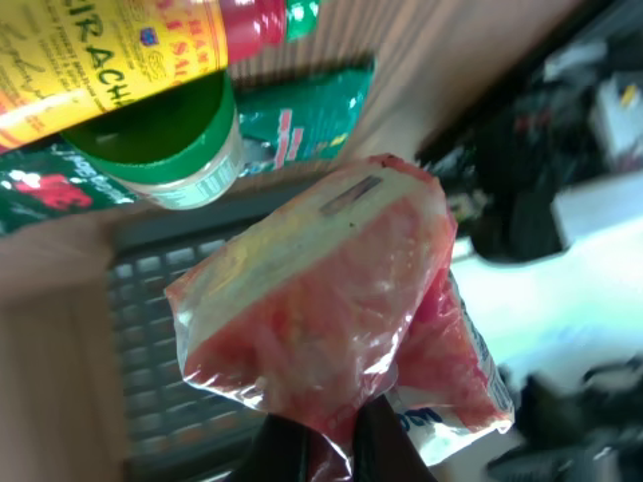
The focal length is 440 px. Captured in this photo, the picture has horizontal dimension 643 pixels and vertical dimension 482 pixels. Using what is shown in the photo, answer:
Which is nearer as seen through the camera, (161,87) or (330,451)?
(330,451)

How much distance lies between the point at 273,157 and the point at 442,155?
0.728 ft

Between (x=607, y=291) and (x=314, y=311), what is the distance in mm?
1230

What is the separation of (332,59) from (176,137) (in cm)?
12.8

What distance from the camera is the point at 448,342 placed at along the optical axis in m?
0.093

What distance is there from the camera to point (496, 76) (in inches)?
13.60

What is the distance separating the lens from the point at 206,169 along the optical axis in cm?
18.3

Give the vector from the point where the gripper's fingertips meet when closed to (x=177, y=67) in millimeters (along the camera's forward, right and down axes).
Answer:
(36, -46, -87)

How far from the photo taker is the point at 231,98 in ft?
0.575

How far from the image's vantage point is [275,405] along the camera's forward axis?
0.256ft

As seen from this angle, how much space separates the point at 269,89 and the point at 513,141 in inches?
9.50

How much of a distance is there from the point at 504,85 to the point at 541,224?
0.126 meters

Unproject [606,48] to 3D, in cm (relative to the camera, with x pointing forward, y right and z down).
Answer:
(31.8, 21.4, -14.5)

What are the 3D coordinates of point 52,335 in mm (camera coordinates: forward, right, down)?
(882, -539, 190)

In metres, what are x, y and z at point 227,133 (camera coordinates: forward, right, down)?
(0.178, -0.038, -0.044)

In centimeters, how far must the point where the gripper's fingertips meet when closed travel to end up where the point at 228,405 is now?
40.3

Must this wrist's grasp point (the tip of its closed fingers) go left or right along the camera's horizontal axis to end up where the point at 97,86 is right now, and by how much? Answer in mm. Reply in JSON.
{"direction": "left", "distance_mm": 65}

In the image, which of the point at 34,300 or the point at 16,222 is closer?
the point at 16,222

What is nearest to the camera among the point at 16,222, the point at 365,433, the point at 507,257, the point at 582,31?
the point at 365,433

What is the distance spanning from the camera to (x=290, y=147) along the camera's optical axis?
1.074ft

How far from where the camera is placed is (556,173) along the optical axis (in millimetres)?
381

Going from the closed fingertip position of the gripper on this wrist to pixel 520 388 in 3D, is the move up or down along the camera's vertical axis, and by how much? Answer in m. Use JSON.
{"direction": "down", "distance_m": 0.121}

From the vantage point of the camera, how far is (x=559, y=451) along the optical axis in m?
0.342

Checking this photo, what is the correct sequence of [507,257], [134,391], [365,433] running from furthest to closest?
[134,391]
[507,257]
[365,433]

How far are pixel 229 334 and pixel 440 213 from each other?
5.0 cm

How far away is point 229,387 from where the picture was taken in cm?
8.0
